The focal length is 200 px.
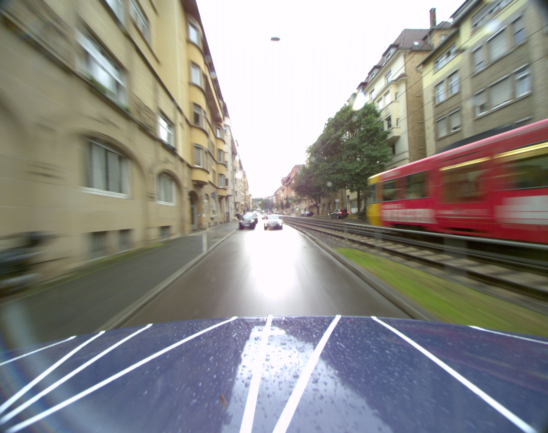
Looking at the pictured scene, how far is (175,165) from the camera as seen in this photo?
12.0 meters

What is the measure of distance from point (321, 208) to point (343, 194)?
52.0 feet

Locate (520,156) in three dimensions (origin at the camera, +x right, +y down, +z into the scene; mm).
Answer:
(6330, -1537, 5267)

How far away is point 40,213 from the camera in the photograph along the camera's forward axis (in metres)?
4.22

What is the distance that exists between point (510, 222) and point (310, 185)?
39811mm

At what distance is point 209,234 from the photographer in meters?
15.1

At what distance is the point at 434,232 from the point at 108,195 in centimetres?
1249

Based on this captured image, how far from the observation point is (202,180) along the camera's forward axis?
15.5 metres

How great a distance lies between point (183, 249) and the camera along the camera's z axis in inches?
358

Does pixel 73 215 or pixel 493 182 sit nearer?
pixel 73 215

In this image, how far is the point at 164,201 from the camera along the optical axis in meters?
11.4

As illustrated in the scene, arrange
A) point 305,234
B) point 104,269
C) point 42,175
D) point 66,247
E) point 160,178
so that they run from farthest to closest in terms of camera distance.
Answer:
point 305,234, point 160,178, point 104,269, point 66,247, point 42,175

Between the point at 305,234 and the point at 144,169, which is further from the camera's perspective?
the point at 305,234

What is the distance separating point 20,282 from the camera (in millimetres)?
3818

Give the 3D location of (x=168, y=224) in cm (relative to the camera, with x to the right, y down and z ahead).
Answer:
(-572, 45, 1082)

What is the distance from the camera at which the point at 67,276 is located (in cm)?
496

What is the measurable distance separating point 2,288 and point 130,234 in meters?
4.45

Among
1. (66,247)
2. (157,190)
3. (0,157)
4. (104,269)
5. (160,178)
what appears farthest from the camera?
(160,178)

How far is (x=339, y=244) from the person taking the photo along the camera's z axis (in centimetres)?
964

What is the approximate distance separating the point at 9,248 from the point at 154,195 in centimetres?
633

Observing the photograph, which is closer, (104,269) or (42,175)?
(42,175)

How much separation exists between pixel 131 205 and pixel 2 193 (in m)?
3.95

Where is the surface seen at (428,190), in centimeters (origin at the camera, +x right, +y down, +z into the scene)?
(636, -107, 840)
